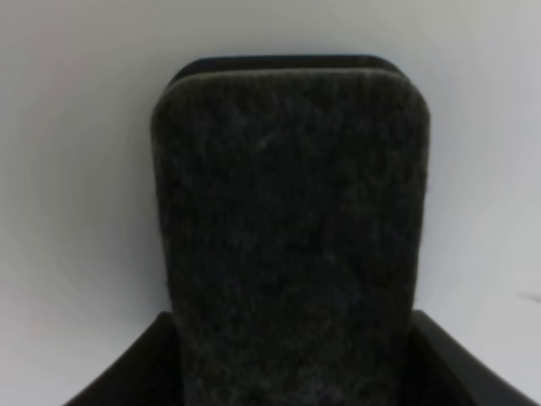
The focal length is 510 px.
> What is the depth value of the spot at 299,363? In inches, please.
Around 4.1 inches
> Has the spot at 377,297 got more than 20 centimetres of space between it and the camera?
No
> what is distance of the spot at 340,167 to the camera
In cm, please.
Around 9.2 centimetres
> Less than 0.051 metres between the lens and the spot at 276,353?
No
